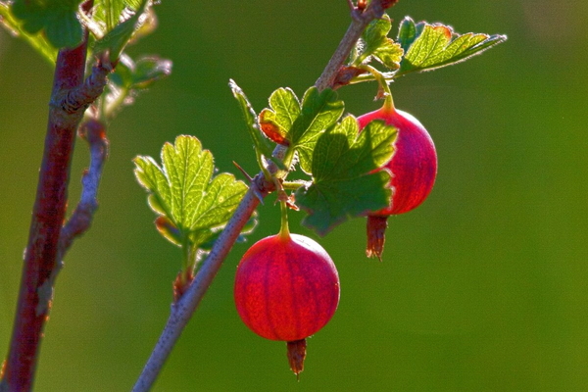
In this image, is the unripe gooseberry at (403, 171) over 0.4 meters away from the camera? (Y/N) N.
